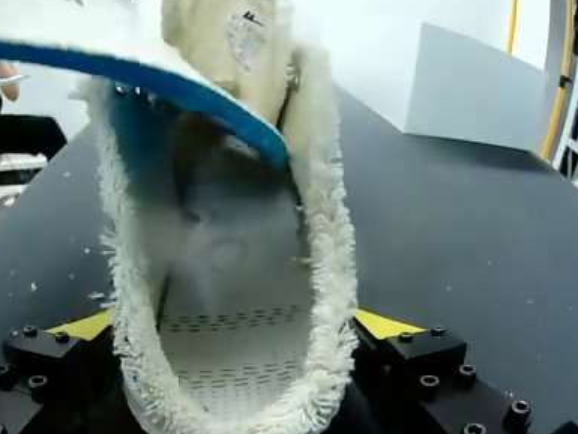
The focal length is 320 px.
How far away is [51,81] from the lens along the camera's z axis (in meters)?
1.135

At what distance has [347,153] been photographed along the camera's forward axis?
292 mm

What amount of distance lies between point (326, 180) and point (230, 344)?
0.215 feet

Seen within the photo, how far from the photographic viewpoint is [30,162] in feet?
4.452

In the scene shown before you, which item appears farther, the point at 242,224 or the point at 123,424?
the point at 242,224

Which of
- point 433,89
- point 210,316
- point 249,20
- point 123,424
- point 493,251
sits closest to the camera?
point 123,424

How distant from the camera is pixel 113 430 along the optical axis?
79mm

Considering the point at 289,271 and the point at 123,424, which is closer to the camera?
the point at 123,424

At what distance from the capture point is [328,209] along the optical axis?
0.317ft

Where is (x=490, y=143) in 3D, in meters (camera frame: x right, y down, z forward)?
(0.312, -0.105, 0.405)

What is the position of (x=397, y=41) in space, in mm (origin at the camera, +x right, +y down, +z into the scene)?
(146, -218, 345)

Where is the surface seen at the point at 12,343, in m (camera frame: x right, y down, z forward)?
(-0.070, 0.035, 0.054)

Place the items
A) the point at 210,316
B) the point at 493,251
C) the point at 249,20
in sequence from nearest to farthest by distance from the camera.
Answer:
the point at 210,316, the point at 249,20, the point at 493,251

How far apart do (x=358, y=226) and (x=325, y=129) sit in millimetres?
104

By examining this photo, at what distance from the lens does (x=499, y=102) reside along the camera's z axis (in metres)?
0.367

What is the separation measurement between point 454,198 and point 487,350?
0.491ft

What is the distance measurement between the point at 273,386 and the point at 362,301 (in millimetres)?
66

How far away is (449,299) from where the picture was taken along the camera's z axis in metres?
0.151

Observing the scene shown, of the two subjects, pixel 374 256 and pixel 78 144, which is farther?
pixel 78 144

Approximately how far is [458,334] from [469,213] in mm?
126

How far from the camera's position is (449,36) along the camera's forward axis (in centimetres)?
30.3

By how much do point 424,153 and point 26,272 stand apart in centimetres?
35.8

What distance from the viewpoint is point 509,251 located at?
19.0cm
